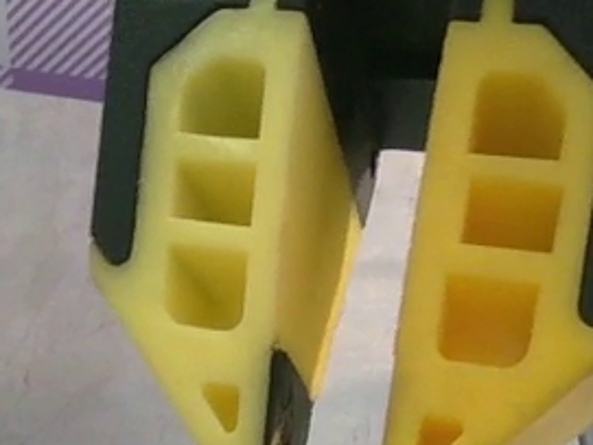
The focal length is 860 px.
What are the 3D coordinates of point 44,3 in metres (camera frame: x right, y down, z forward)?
(-0.201, -0.175, 0.704)

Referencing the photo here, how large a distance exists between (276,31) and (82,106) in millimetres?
556

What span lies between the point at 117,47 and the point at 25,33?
2.133ft

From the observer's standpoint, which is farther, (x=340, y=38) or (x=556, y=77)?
(x=340, y=38)

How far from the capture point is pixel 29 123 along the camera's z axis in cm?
60.5

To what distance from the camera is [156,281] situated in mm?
107

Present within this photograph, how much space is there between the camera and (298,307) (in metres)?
0.114

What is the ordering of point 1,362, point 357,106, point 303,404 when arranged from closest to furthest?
point 303,404 → point 357,106 → point 1,362

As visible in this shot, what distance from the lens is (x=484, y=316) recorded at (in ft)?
0.329

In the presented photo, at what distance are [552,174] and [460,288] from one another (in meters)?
0.016

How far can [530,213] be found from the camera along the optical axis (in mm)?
99

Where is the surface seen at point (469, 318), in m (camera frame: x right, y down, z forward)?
(0.021, 0.011, 0.101)

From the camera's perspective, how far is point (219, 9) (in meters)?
0.111

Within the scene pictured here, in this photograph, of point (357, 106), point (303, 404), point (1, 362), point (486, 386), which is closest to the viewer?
point (486, 386)

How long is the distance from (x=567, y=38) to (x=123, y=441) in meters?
0.293

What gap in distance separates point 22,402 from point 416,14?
28.9 centimetres

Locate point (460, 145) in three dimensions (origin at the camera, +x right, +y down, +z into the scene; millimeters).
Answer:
(19, -9, 99)

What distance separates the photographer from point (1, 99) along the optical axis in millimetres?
638

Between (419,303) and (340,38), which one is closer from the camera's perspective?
(419,303)

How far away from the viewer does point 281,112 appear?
4.21 inches

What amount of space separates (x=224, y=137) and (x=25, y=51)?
0.659 meters

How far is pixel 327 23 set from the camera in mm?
119
